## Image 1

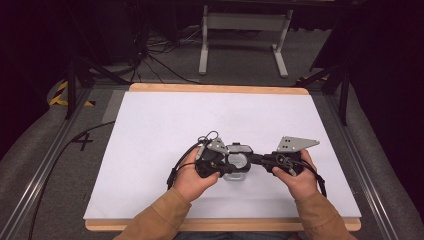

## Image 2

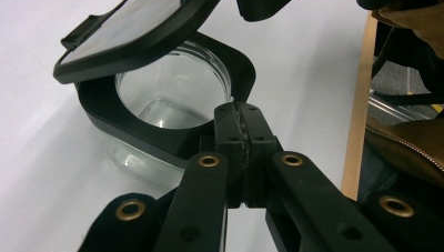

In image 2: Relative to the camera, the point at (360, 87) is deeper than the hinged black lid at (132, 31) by 18 cm.
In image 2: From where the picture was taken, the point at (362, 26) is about 33 cm away.
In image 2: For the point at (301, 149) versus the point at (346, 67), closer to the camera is the point at (301, 149).
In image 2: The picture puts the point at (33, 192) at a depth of 16 cm.
